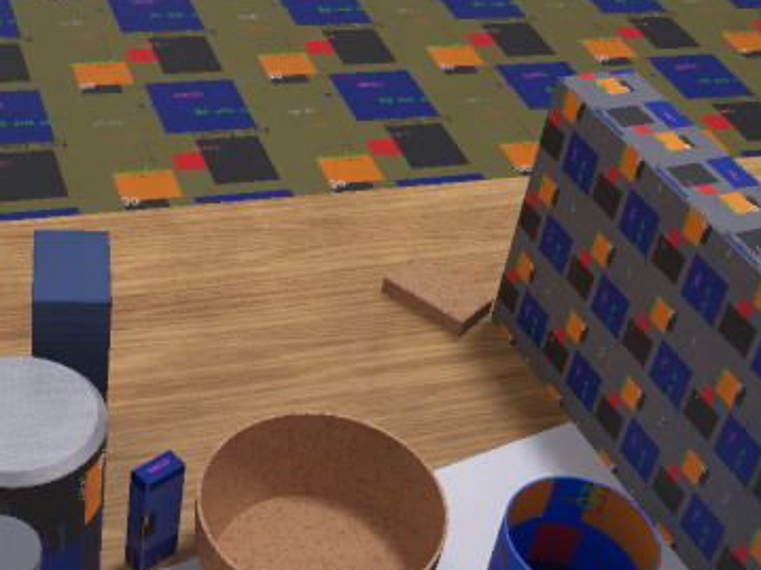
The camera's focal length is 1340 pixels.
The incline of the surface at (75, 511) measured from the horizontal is 90 degrees.
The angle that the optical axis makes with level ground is 38 degrees.
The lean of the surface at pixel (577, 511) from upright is 0 degrees.
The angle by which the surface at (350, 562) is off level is 0 degrees.
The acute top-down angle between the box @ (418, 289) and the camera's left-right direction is 37 degrees.
